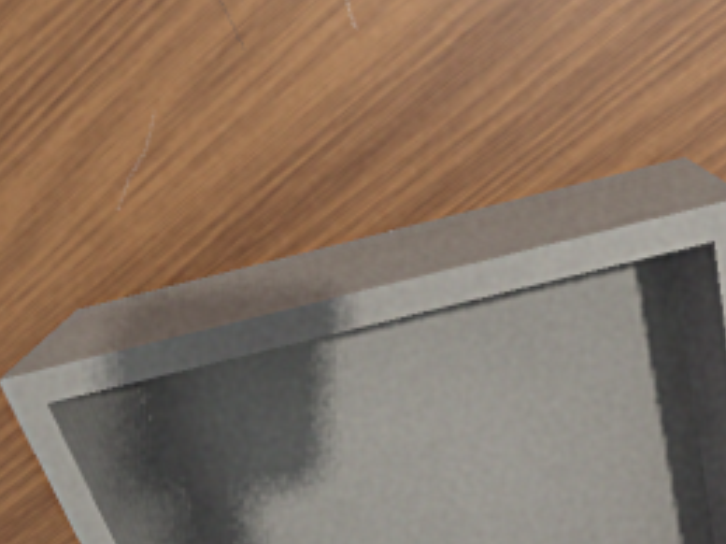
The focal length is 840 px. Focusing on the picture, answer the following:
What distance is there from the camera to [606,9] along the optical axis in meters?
0.16

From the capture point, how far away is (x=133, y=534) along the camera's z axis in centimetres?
17.0

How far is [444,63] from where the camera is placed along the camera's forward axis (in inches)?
6.57

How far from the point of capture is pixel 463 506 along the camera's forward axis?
19.3 centimetres

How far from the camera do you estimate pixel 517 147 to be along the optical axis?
170 millimetres
